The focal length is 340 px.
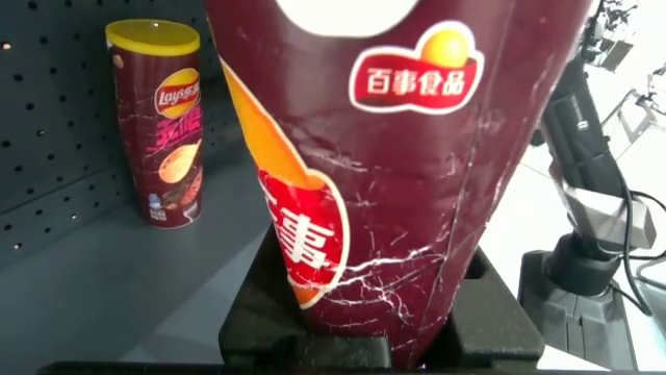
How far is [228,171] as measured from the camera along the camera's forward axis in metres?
0.48

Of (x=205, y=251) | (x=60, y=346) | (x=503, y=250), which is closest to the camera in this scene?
(x=60, y=346)

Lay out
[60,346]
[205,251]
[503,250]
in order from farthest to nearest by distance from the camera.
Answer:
[503,250]
[205,251]
[60,346]

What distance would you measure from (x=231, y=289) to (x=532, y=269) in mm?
390

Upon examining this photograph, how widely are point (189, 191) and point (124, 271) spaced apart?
0.10 meters

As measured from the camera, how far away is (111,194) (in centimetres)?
37.6

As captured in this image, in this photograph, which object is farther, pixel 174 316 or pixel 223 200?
pixel 223 200

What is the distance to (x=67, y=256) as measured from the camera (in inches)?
12.84

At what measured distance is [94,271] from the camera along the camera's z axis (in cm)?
32.1

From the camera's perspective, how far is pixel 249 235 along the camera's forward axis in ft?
1.32

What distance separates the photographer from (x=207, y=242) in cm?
37.9

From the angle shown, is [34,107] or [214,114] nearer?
[34,107]

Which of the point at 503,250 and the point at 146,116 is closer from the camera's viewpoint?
the point at 146,116

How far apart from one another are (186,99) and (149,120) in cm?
3.8

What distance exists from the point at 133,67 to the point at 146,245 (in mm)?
180

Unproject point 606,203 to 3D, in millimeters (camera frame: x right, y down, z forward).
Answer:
(291, 15, 370)

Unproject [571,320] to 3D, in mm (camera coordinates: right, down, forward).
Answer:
(282, 156, 410)

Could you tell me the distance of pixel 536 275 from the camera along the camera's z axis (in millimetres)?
459

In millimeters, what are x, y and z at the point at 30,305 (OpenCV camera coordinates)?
(-254, 97, 284)

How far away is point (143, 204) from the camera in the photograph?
1.186 ft

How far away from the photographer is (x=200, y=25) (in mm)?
403

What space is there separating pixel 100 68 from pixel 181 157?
0.10 metres

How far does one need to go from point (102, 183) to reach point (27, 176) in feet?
0.23
